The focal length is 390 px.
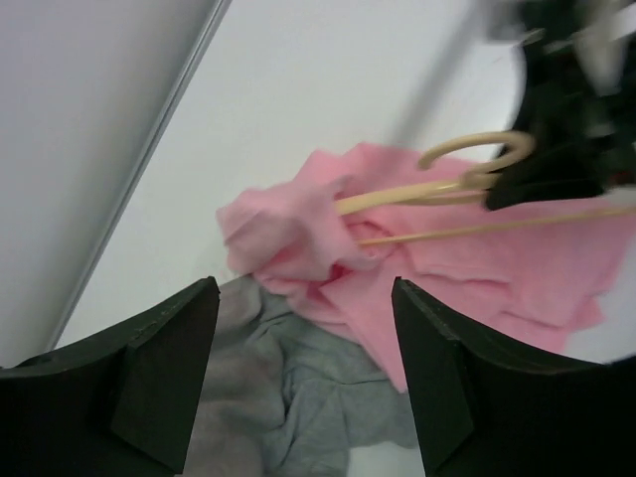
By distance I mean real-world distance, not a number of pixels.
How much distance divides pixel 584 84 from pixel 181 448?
22.5cm

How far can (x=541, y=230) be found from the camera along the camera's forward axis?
0.373 metres

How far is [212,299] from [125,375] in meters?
0.065

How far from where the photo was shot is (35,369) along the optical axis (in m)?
0.068

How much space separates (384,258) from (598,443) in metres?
0.355

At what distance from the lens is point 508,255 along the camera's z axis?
0.365 metres

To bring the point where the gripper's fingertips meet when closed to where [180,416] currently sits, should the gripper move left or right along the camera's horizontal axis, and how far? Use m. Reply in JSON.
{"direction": "left", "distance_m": 0.034}

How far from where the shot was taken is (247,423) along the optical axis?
387mm

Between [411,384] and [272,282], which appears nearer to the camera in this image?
[411,384]

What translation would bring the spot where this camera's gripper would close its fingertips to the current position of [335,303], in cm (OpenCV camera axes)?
(2.2, 5.3, 28.5)

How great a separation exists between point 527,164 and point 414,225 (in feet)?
0.579

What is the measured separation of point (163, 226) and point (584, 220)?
0.529 metres

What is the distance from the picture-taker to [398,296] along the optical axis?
5.45 inches

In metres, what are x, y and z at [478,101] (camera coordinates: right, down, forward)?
(0.173, -0.151, 0.427)

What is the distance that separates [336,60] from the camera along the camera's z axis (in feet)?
1.626

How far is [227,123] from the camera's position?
55.0 cm

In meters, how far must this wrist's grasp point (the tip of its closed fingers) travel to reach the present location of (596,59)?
0.166

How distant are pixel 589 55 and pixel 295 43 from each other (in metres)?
0.420

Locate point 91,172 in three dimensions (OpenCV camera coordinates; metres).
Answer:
(-0.357, -0.103, 0.601)

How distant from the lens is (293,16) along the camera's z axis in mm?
525

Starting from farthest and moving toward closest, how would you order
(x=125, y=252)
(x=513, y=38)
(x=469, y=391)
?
1. (x=125, y=252)
2. (x=513, y=38)
3. (x=469, y=391)

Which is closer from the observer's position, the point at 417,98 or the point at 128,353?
the point at 128,353

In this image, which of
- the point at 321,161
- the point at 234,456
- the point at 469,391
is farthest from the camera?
the point at 321,161

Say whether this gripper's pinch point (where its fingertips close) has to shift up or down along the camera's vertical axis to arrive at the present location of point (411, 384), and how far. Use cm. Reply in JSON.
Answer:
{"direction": "down", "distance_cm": 2.6}

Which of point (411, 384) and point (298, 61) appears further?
point (298, 61)

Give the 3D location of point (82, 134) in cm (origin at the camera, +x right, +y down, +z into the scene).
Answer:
(-34.7, -15.2, 56.1)

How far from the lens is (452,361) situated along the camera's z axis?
0.273ft
